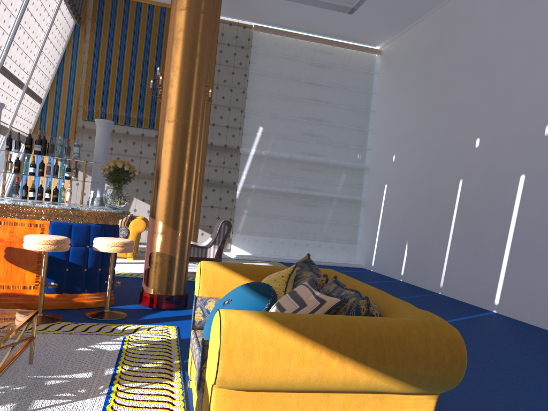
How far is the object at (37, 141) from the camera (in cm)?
581.4
